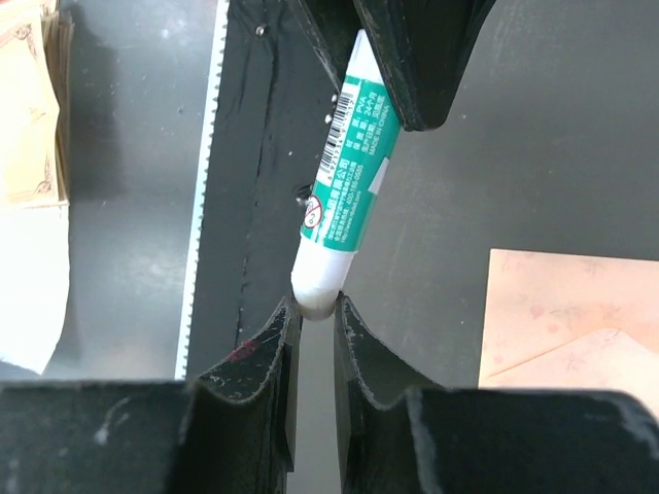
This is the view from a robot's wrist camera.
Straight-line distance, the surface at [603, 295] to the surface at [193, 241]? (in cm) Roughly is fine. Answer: 34 centimetres
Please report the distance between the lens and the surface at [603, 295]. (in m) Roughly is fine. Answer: 0.27 metres
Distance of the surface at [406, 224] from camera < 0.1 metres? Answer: no
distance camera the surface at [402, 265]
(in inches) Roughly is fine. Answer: 13 inches
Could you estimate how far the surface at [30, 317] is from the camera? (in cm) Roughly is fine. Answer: 47 centimetres
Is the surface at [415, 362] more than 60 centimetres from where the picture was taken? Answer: no
